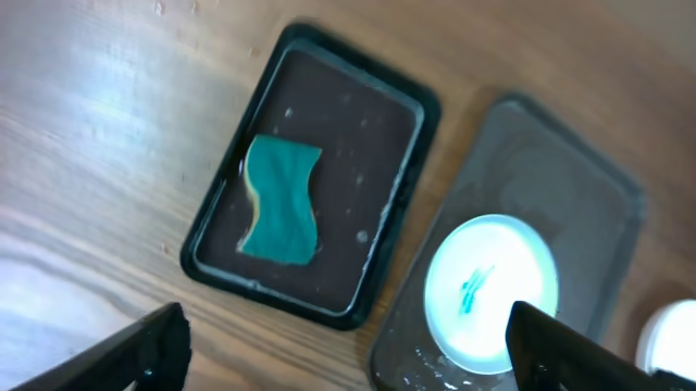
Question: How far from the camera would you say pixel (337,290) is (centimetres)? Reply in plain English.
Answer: Approximately 37.5 cm.

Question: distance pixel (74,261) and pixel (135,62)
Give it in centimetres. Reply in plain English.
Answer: Estimated: 19.3 cm.

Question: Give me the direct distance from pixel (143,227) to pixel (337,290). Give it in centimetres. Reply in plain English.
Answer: Close to 20.0 cm.

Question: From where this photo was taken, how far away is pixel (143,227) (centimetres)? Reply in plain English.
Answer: 33.1 cm.

